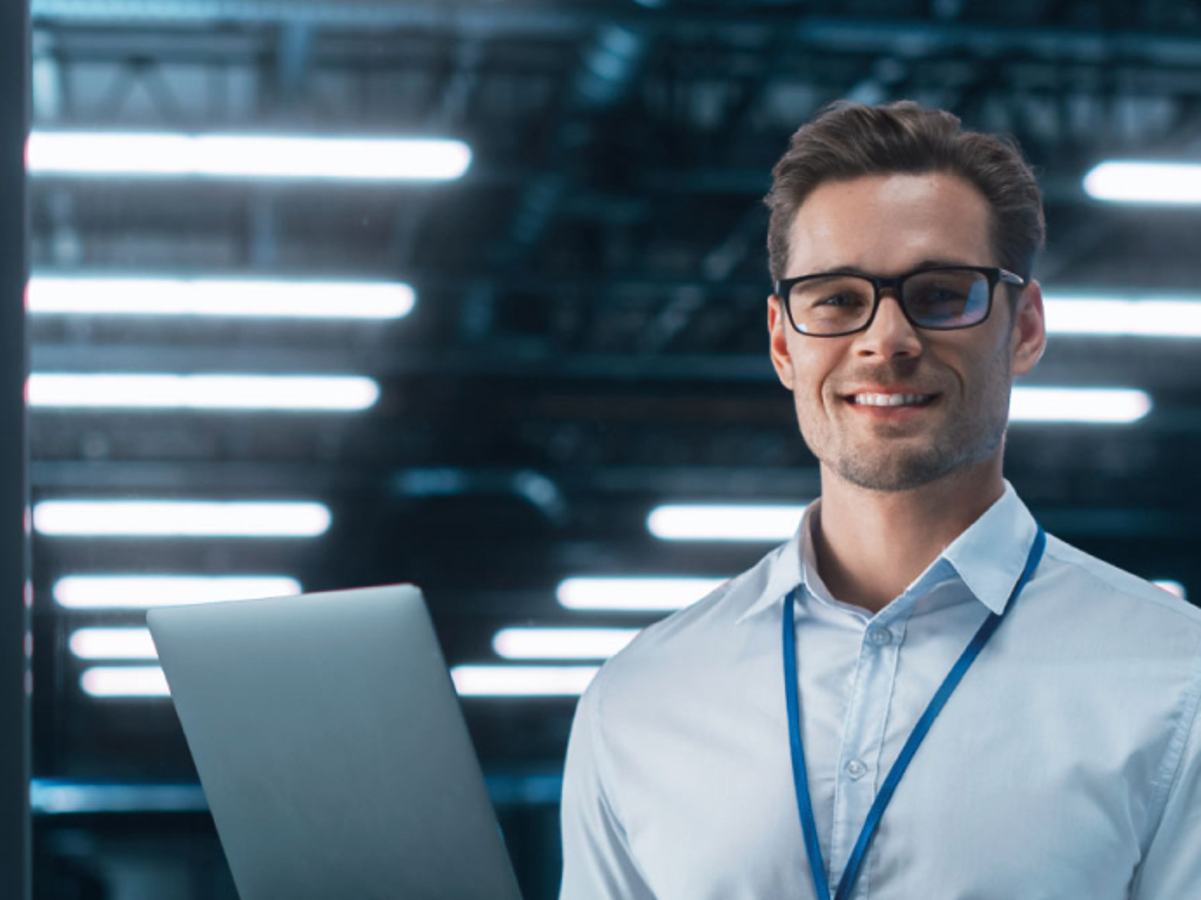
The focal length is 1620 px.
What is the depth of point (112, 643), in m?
3.150
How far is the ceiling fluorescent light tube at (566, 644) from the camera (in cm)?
343.8
